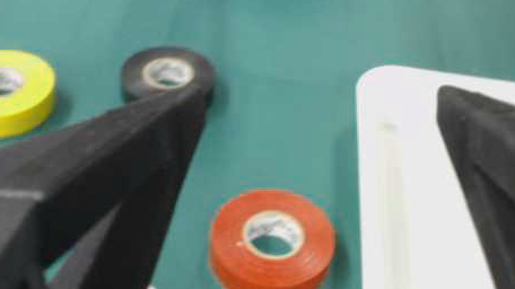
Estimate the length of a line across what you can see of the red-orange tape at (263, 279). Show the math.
Real span: about 7.2 cm
Opposite edges: (210, 247), (333, 247)
Apparent span = 333 - 210 = 123 px
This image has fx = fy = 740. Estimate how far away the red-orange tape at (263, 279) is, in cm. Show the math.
Distance = focal length * real span / apparent span = 740 * 7.2 / 123 = 43.3 cm
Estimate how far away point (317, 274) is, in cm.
41.5
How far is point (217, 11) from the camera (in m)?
0.656
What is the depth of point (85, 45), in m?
0.585
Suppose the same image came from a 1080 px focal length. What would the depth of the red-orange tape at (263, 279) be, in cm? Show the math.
Distance = focal length * real span / apparent span = 1080 * 7.2 / 123 = 63.2 cm
